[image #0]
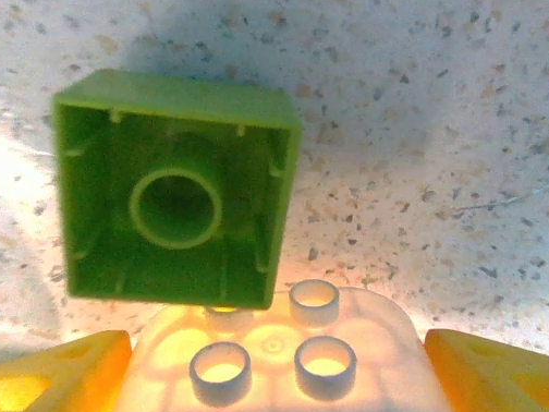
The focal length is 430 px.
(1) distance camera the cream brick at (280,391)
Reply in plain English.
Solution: Roughly 6.7 cm from the viewpoint.
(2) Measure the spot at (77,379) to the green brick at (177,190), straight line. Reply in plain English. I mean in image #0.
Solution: I get 3.5 cm.
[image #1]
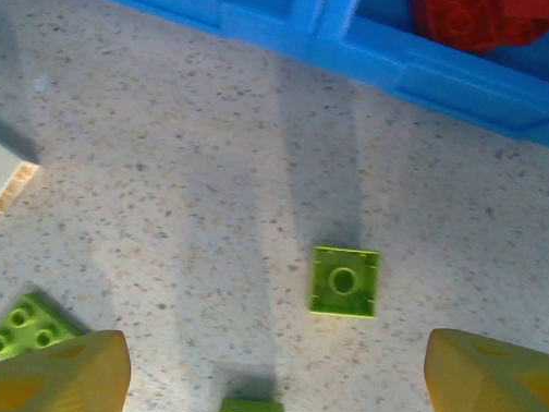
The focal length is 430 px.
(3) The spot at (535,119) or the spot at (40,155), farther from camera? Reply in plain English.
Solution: The spot at (40,155), by depth.
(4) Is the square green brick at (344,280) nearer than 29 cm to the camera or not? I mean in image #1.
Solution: Yes.
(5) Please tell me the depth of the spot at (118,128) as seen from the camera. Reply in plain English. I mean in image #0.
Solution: I'd say 6.6 cm.
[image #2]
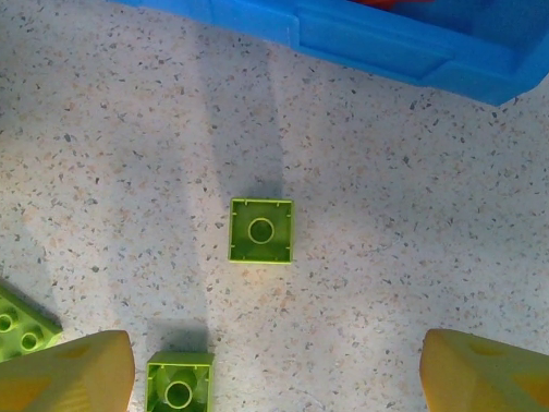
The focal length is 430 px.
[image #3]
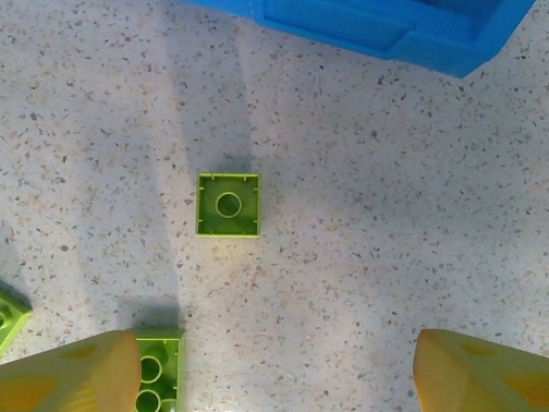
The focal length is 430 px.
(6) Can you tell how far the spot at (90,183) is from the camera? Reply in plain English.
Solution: 23.1 cm, roughly.
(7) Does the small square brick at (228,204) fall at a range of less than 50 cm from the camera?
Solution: Yes.
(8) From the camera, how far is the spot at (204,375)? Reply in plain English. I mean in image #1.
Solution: The camera is 22.1 cm from the spot at (204,375).
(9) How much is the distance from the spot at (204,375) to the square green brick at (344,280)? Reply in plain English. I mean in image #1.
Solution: 8.8 cm or so.
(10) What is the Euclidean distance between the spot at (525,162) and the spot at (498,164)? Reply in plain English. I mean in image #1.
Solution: My estimate is 1.5 cm.
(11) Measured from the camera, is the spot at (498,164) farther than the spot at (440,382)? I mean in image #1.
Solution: Yes.
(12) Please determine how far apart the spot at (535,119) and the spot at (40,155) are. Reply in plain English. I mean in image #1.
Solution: Roughly 24.6 cm in a straight line.
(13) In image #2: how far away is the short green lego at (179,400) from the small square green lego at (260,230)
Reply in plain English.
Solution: It comes to 9.2 cm.
